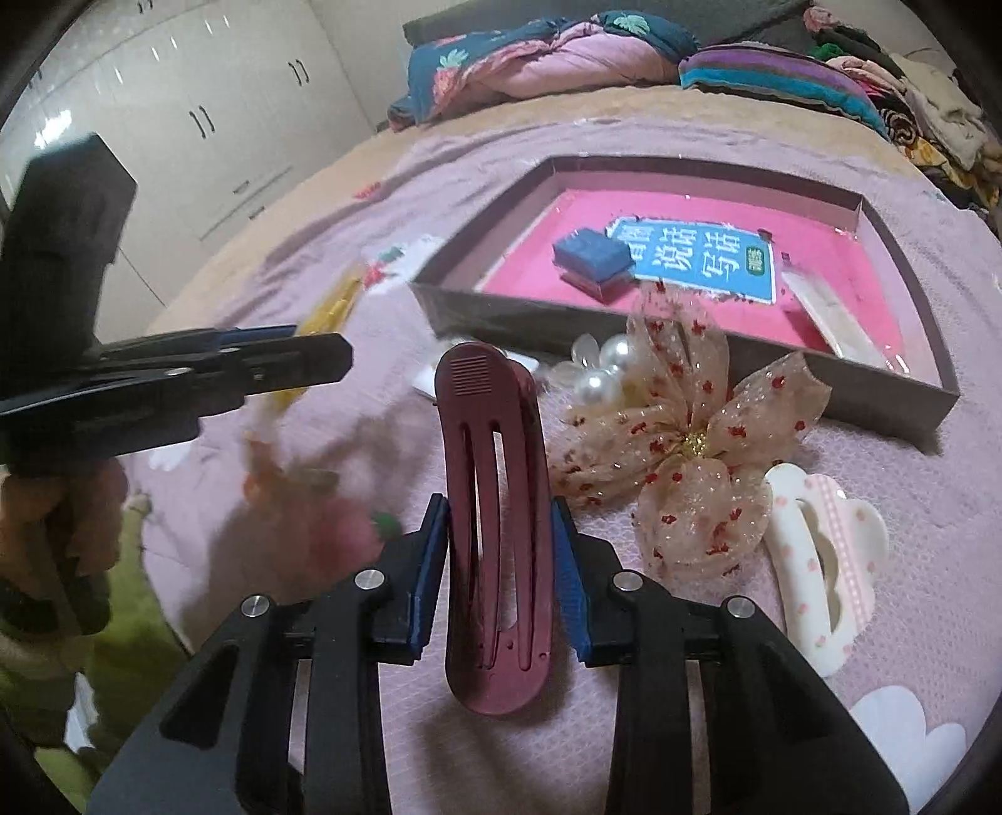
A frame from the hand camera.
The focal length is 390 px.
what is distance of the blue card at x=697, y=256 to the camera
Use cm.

21.5 cm.

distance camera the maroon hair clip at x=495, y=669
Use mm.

Around 88 mm.

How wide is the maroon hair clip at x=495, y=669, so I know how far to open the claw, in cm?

Probably around 2.8 cm.

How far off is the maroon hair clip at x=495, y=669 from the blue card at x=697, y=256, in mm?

It comes to 252 mm.

